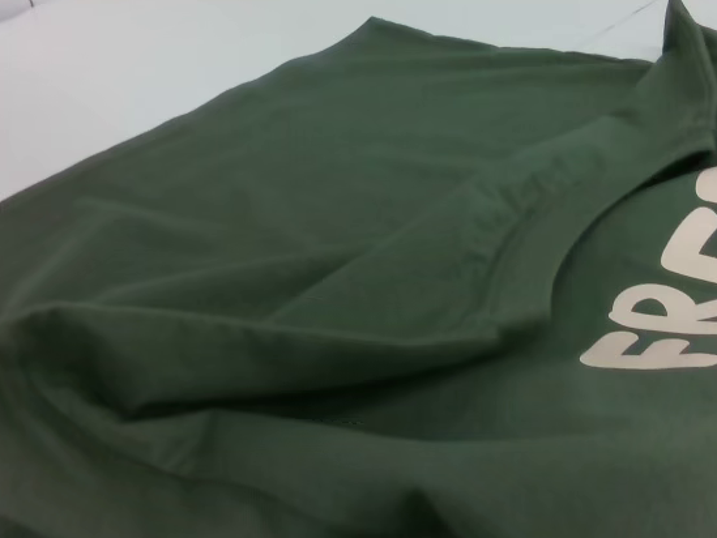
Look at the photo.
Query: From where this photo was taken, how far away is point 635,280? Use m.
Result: 0.342 m or so.
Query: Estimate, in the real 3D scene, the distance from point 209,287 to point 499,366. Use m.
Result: My estimate is 0.146 m.
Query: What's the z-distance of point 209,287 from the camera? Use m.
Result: It's about 0.376 m away.
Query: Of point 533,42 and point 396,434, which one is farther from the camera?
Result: Point 533,42 lies farther out.
